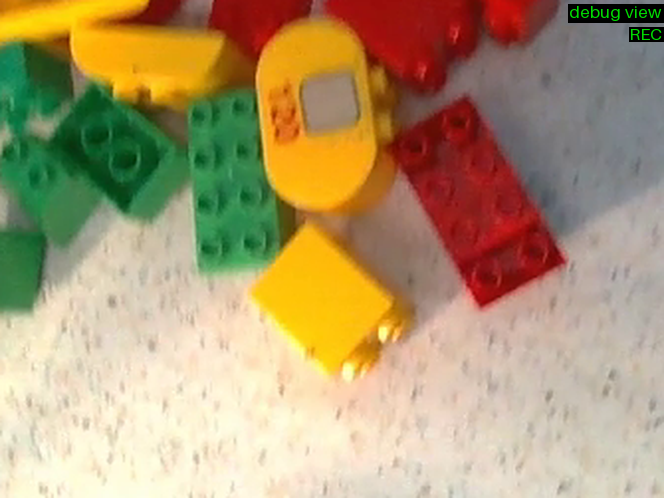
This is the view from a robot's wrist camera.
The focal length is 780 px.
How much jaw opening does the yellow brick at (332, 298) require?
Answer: ~4.4 centimeters
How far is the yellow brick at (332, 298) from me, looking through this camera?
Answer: ~24.3 centimeters
